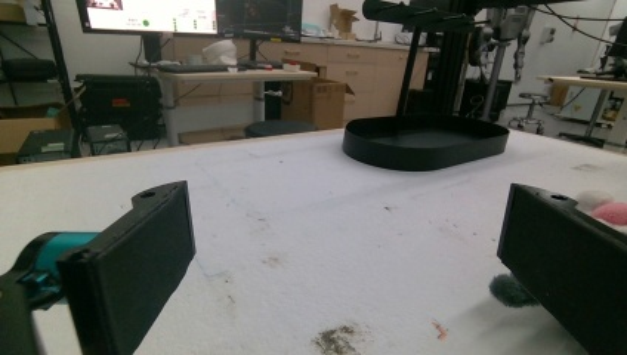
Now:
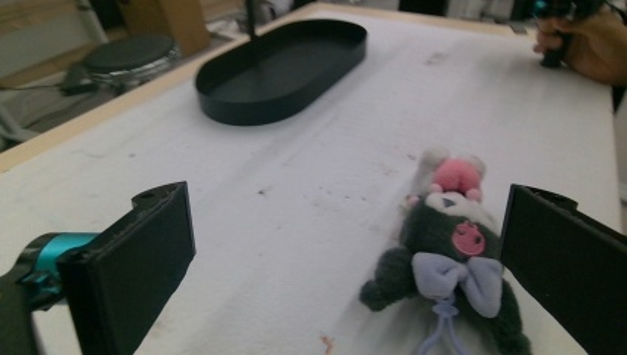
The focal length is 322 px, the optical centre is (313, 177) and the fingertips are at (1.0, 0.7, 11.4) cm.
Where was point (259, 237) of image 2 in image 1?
[380, 235]
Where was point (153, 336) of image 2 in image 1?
[270, 266]
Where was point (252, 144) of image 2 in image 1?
[383, 178]
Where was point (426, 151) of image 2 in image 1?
[583, 193]
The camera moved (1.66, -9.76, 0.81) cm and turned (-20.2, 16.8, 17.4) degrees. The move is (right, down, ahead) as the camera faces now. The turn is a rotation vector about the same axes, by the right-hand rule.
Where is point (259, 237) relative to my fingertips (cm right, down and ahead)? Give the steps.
Match in image 1: (380, 235)
Lens distortion: small
Without the rotation = (380, 235) rotated by (20.2, -16.8, -17.4) degrees = (282, 113)
Parallax in y = 113 - 237 = -124 px
Pixels from centre = 113 - 177 = -64 px
Depth = (focal length * move down - pixels from centre * move ahead) / parallax = (322 * (-9.76) - (-64) * 0.81) / (-124) = (-3142.72 - (-51.84)) / (-124) = -3090.88 / (-124) = 24.9 cm
Right of the camera = (x - centre x) * depth / focal length = (259 - 313) * 24.9 / 322 = -4.2 cm
Down from the camera = (y - centre y) * depth / focal length = (237 - 177) * 24.9 / 322 = 4.6 cm
From the fingertips = (right, down, depth) - fingertips = (-4.2, 4.6, 24.9) - (1.0, 0.7, 11.4) = (-5.2, 3.9, 13.5) cm
Between the fingers? no
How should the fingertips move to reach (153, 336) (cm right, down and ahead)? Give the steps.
Match in image 1: (270, 266)
Lens distortion: small
Without the rotation = (270, 266) rotated by (20.2, -16.8, -17.4) degrees = (185, 177)
Parallax in y = 177 - 336 = -159 px
Pixels from centre = 177 - 177 = 0 px
Depth = (focal length * move down - pixels from centre * move ahead) / parallax = (322 * (-9.76) - 0 * 0.81) / (-159) = (-3142.72 - 0) / (-159) = -3142.72 / (-159) = 19.8 cm
Right of the camera = (x - centre x) * depth / focal length = (153 - 313) * 19.8 / 322 = -9.8 cm
Down from the camera = (y - centre y) * depth / focal length = (336 - 177) * 19.8 / 322 = 9.8 cm
From the fingertips = (right, down, depth) - fingertips = (-9.8, 9.8, 19.8) - (1.0, 0.7, 11.4) = (-10.8, 9.1, 8.4) cm
Between the fingers? no
